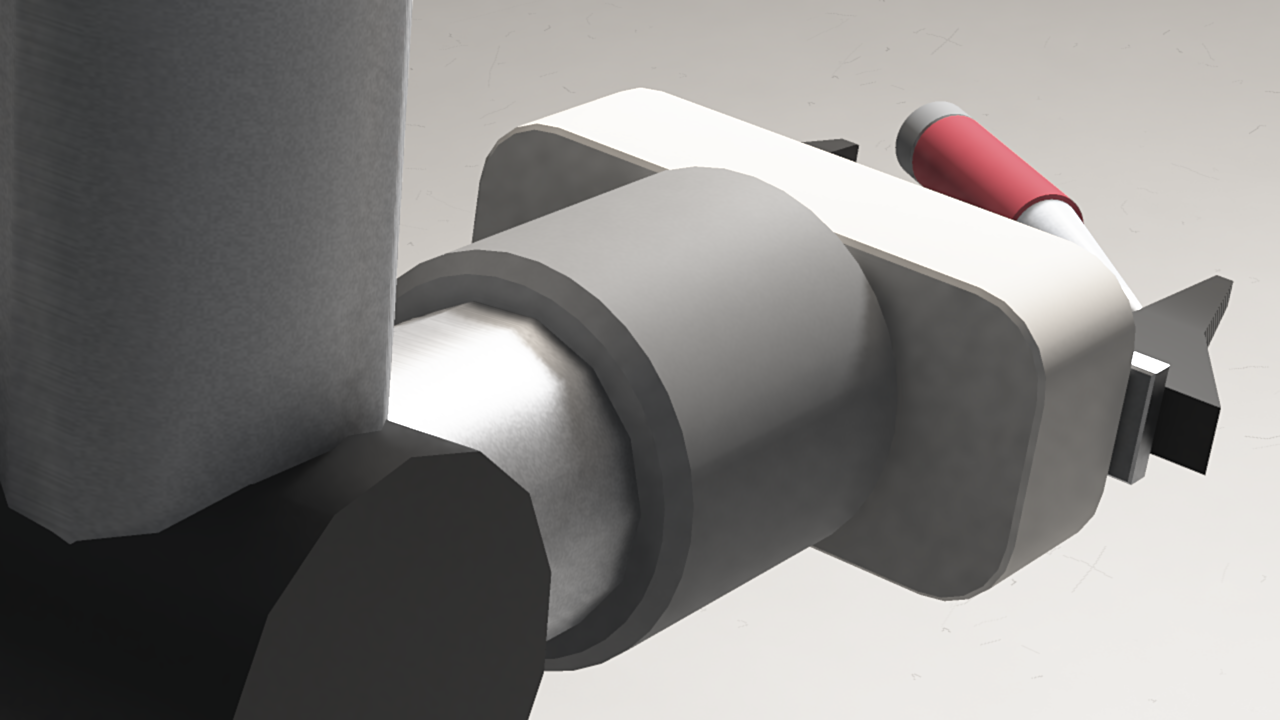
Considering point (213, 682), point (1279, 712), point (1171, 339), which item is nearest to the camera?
point (213, 682)

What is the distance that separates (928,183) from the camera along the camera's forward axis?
64.9 cm

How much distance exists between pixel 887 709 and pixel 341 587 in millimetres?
696

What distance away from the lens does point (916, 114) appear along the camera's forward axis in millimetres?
657

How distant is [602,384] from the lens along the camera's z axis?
1.588 ft

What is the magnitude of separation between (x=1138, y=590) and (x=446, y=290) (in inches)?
26.85

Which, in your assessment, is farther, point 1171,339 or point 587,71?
point 587,71

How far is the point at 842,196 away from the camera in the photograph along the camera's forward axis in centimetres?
54.8

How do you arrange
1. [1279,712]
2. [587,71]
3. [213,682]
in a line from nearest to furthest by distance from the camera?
[213,682], [1279,712], [587,71]

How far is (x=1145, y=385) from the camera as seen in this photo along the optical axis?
0.54 m

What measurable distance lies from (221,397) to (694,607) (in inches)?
4.74

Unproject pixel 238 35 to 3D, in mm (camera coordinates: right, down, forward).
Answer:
(-47, -38, 391)

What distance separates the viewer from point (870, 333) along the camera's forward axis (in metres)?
0.52

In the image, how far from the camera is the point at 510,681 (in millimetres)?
449

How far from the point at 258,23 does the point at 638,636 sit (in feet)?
0.46

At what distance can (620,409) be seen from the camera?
1.586 ft

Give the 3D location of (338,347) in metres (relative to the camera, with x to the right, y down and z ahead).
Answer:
(-0.037, -0.002, 0.413)

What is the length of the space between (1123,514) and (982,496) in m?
0.67

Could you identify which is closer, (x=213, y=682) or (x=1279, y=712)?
(x=213, y=682)

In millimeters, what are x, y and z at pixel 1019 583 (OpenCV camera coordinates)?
(131, 77, 1150)

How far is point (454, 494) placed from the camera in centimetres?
42.5

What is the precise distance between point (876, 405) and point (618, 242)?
0.05m

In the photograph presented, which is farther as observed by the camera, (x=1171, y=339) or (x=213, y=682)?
(x=1171, y=339)
